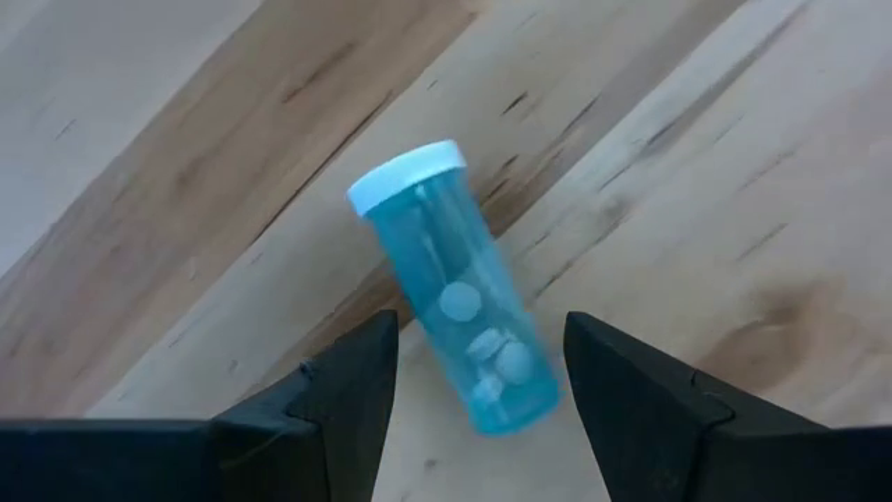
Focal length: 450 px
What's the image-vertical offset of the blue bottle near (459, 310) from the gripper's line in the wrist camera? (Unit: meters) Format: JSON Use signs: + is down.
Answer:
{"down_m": -0.009}
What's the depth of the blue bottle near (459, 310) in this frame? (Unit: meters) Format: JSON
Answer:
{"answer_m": 0.103}
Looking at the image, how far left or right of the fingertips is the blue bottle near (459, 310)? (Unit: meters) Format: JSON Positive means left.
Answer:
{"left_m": 0.008}
